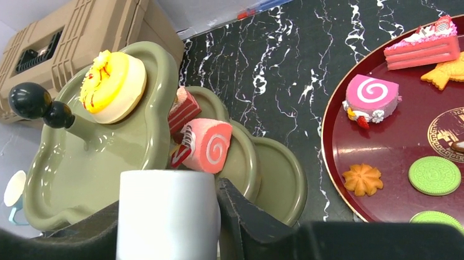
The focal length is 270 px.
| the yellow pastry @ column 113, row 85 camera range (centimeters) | 22.5 |
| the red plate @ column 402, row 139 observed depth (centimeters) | 33.3 |
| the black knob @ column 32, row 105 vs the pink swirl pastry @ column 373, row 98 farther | pink swirl pastry |
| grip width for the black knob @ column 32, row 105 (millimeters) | 23 |
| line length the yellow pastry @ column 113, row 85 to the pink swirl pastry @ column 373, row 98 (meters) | 0.311 |
